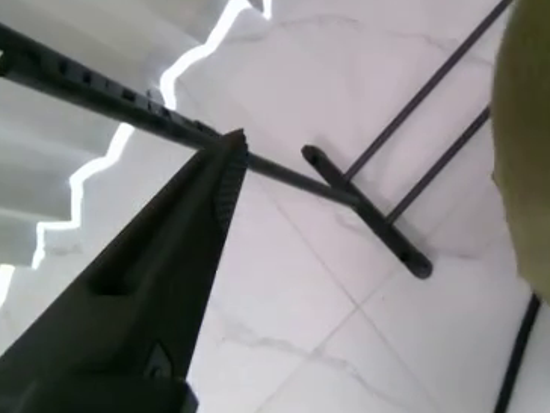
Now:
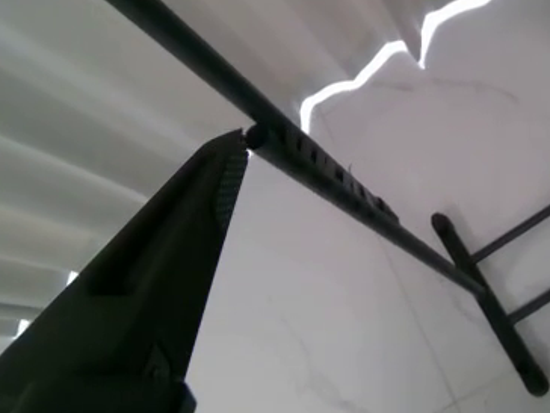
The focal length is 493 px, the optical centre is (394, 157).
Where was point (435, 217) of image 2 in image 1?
[305, 149]
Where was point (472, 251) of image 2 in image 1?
[344, 171]
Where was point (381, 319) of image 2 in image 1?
[279, 256]
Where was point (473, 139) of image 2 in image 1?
[328, 70]
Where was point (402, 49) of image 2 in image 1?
[246, 4]
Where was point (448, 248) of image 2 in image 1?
[321, 173]
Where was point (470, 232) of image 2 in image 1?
[340, 154]
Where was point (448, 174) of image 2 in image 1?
[311, 108]
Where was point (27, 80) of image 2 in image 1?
out of view
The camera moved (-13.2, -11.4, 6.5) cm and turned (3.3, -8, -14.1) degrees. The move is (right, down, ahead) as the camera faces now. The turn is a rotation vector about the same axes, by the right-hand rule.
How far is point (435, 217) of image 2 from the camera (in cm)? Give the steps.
Match in image 1: (305, 149)
Lens distortion: small
Without the rotation = (305, 149) rotated by (-3.3, 8, 14.1) degrees = (375, 164)
Parallax in x = 375 - 435 = -60 px
Pixels from centre = 375 - 394 = -19 px
Depth = (focal length * move right - pixels from centre * move ahead) / parallax = (493 * (-13.2) - (-19) * 6.5) / (-60) = (-6507.6 - (-123.5)) / (-60) = -6384.1 / (-60) = 106.4 cm
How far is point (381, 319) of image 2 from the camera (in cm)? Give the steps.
Match in image 1: (279, 256)
Lens distortion: small
Without the rotation = (279, 256) rotated by (-3.3, 8, 14.1) degrees = (325, 260)
Parallax in y = 260 - 319 = -59 px
Pixels from centre = 260 - 157 = 103 px
Depth = (focal length * move down - pixels from centre * move ahead) / parallax = (493 * (-11.4) - 103 * 6.5) / (-59) = (-5620.2 - 669.5) / (-59) = -6289.7 / (-59) = 106.6 cm
